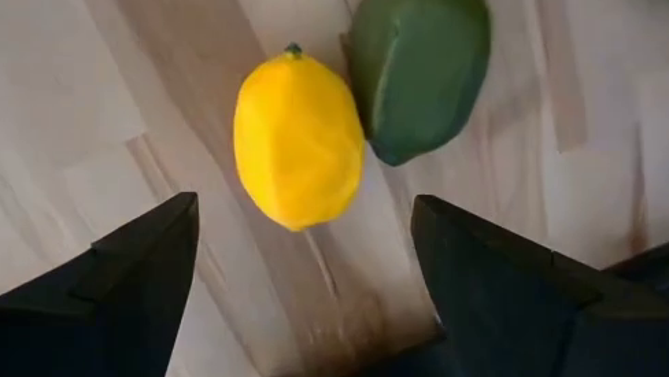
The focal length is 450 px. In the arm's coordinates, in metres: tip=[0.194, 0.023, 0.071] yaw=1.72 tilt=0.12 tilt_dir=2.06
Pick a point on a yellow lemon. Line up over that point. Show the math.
Yellow lemon: at (299, 141)
Where the gripper would land: (289, 154)
Error right in the picture ≈ 0.003 m
Error up in the picture ≈ 0.005 m
Picture right, in the arm's axes = (cos(yaw), sin(yaw)) = (cos(1.72), sin(1.72)) = (-0.149, 0.989)
Picture up, in the arm's axes = (-sin(yaw), cos(yaw)) = (-0.989, -0.149)
Move = error right · picture right + error up · picture up = 0.003 · (-0.149, 0.989) + 0.005 · (-0.989, -0.149) = (-0.005, 0.002) m
Target = tip + move = (0.194, 0.023) + (-0.005, 0.002) = (0.189, 0.025) m
Distance to move = √((-0.005)² + 0.002²) = 0.005 m
Lined up to begin with (within 0.02 m)? 0.005 < 0.02, so yes
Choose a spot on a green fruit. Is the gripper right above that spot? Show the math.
Green fruit: at (418, 55)
Where the gripper would land: (289, 154)
Error right in the picture ≈ 0.044 m
Error up in the picture ≈ 0.033 m
Picture right, in the arm's axes = (cos(yaw), sin(yaw)) = (cos(1.72), sin(1.72)) = (-0.149, 0.989)
Picture up, in the arm's axes = (-sin(yaw), cos(yaw)) = (-0.989, -0.149)
Move = error right · picture right + error up · picture up = 0.044 · (-0.149, 0.989) + 0.033 · (-0.989, -0.149) = (-0.039, 0.039) m
Target = tip + move = (0.194, 0.023) + (-0.039, 0.039) = (0.155, 0.062) m
Distance to move = √((-0.039)² + 0.039²) = 0.055 m
Lined up (within 0.02 m)? 0.055 ≥ 0.02, so no
